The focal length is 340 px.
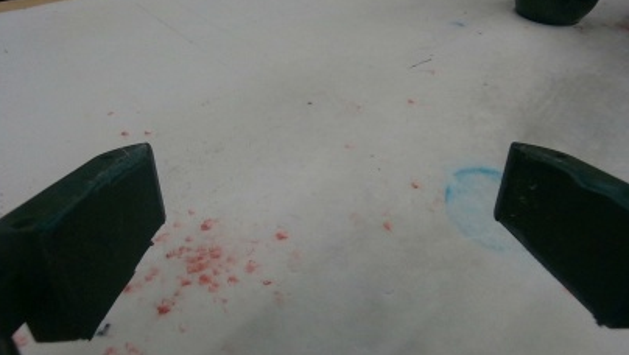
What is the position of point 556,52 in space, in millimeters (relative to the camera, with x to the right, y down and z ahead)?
(191, -99, 263)

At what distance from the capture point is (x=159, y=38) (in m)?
0.265

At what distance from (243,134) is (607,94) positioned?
0.239 metres

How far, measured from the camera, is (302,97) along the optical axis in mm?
209

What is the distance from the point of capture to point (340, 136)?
184 millimetres

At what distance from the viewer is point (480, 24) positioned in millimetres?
301

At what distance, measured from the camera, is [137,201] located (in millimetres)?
73

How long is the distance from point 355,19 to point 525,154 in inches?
10.41

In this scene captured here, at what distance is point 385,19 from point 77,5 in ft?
0.941

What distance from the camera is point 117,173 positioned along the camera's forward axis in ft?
0.221

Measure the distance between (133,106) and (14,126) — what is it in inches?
2.38

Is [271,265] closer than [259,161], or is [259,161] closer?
[271,265]

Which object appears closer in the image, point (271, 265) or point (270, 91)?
point (271, 265)

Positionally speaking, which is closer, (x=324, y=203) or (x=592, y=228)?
(x=592, y=228)

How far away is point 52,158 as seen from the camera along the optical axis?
0.166 m

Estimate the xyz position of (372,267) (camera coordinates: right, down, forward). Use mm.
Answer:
(22, 34, 129)

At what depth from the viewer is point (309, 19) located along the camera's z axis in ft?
0.977
